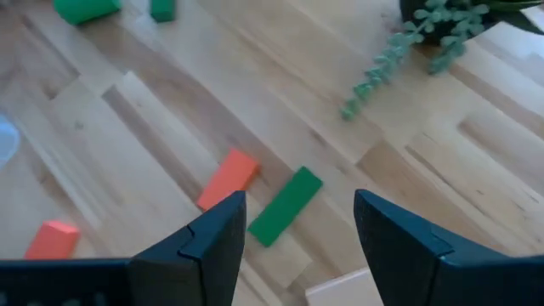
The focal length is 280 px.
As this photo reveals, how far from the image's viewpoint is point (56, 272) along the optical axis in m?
0.036

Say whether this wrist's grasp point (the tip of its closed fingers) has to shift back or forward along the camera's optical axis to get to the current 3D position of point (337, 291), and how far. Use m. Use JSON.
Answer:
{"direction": "forward", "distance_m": 0.117}

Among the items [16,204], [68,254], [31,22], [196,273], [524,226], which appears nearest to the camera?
[196,273]

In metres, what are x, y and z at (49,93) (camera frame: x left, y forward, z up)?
(0.260, 0.311, 0.068)

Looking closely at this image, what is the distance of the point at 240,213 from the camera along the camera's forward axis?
92 millimetres

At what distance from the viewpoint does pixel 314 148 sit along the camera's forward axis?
0.269 metres

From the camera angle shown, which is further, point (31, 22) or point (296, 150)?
point (31, 22)

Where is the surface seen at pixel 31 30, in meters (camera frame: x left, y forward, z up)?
(0.302, 0.335, 0.151)

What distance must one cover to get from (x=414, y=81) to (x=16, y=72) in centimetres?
44.9

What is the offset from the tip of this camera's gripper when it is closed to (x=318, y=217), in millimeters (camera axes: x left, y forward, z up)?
(-27, 145, -41)

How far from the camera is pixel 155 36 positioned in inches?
12.49

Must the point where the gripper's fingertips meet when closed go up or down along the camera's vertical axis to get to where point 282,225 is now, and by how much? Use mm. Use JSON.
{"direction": "down", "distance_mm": 45}

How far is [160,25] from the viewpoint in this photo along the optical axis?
0.321m

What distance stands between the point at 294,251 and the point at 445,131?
0.183 m

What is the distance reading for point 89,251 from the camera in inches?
10.36

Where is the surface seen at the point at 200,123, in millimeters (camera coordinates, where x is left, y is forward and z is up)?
(80, 286, 30)

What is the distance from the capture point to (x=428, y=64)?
28.1cm

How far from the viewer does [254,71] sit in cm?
29.5

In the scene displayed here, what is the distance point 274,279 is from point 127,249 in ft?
0.466

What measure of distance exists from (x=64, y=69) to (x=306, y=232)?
33.0cm

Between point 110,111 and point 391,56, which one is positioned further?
point 110,111

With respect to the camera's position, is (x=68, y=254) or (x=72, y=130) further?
(x=72, y=130)

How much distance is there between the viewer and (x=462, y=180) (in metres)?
0.251

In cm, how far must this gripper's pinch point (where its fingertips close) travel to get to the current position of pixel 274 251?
15.8

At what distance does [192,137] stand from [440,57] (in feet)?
0.830

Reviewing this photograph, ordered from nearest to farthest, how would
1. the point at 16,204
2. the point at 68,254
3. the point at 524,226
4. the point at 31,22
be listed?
the point at 524,226 → the point at 68,254 → the point at 16,204 → the point at 31,22

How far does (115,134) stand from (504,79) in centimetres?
40.2
